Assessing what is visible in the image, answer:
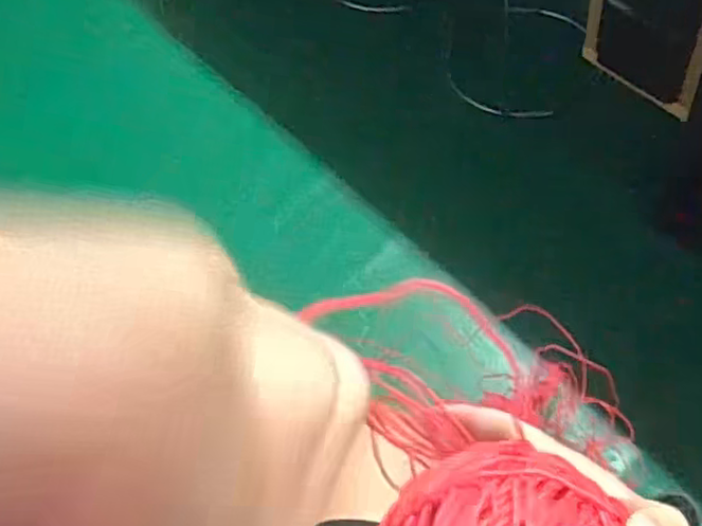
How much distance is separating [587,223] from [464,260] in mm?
360

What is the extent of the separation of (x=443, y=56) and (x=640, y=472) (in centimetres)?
103.0

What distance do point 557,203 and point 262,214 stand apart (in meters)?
0.625

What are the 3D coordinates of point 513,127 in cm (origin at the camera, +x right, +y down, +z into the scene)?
(36.5, -30.5, 148.4)

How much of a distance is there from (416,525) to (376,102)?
1656 mm

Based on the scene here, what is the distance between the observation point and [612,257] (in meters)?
1.334

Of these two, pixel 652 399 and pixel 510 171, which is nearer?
pixel 652 399

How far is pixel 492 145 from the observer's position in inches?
61.78

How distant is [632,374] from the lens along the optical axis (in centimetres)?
131.7

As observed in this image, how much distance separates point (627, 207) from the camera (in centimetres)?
128.3

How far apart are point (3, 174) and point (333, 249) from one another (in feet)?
1.874

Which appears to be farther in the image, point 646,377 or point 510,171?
point 510,171

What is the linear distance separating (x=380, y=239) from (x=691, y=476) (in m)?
0.733

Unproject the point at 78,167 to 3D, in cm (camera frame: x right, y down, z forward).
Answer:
(-47.6, -18.0, 132.3)

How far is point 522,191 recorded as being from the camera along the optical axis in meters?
1.511

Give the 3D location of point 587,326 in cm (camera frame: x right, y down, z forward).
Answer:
(49.4, 13.3, 139.8)

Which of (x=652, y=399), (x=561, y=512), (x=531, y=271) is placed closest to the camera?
(x=561, y=512)

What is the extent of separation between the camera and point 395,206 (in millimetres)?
1900

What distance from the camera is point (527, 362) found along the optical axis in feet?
3.915

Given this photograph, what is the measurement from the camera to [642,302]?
128.8 cm

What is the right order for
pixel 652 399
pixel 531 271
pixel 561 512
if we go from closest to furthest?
pixel 561 512
pixel 652 399
pixel 531 271

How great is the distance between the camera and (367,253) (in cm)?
131.3
